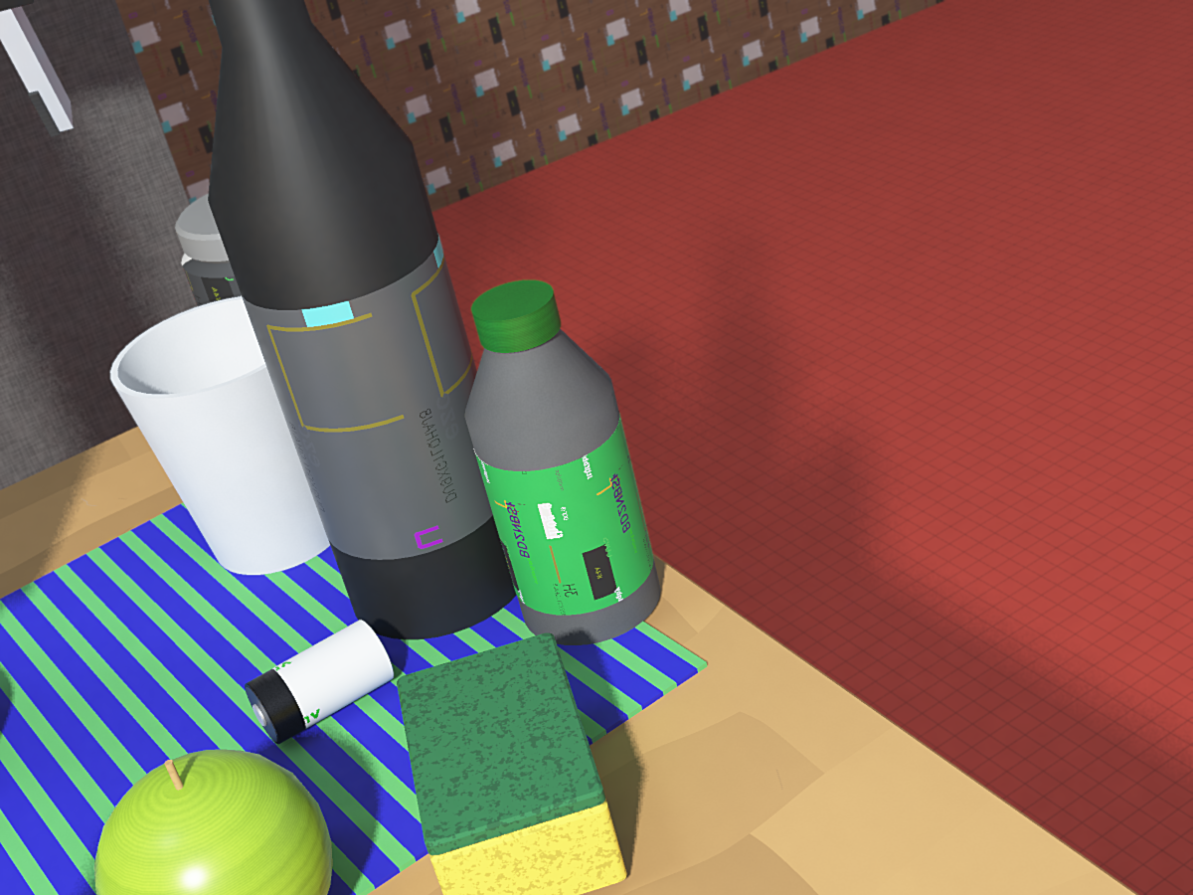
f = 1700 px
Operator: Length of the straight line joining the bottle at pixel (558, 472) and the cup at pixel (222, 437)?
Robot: approx. 162mm
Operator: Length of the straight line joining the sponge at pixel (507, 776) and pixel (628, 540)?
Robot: approx. 130mm
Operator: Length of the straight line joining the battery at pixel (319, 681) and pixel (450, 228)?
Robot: approx. 2792mm
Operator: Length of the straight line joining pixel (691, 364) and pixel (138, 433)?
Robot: approx. 1860mm
